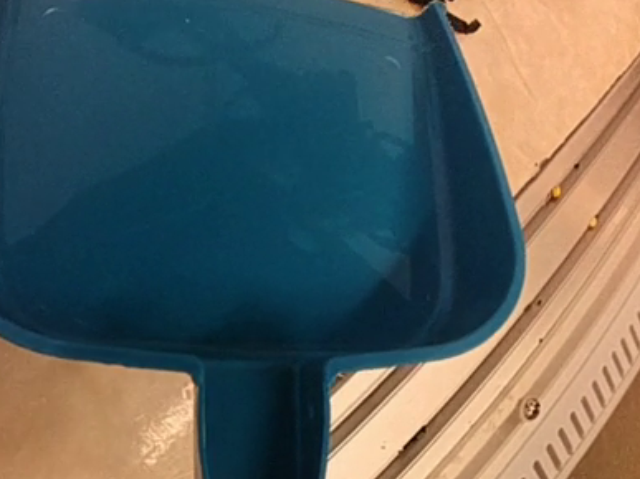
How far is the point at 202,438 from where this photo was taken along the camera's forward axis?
0.083 meters

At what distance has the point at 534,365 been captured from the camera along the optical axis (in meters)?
0.255

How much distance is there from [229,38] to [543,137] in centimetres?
19.1

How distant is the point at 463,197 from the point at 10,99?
0.105 m

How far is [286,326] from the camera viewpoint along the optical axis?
0.382 feet

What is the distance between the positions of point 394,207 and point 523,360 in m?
0.154

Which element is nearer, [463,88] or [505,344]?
[463,88]

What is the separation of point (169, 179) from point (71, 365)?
8.7 cm

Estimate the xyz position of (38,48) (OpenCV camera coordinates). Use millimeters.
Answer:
(-64, -46, 121)

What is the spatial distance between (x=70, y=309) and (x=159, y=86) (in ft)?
0.182

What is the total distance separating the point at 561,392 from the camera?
261mm

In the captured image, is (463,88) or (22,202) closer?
(22,202)

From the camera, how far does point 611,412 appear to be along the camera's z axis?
0.912 feet

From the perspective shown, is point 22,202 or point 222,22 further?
point 222,22

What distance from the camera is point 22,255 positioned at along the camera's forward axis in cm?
10.4

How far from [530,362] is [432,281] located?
149 mm

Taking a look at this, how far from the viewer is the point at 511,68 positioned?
271mm

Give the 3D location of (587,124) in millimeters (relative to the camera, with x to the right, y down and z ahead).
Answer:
(147, -63, 293)

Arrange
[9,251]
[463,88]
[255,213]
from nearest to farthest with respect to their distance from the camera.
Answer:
[9,251], [255,213], [463,88]

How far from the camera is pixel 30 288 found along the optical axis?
10.2cm

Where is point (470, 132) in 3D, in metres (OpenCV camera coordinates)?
(0.037, -0.026, 0.139)

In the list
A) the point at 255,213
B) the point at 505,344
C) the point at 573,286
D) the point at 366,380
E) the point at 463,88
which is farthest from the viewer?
the point at 573,286

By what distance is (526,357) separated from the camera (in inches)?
9.99
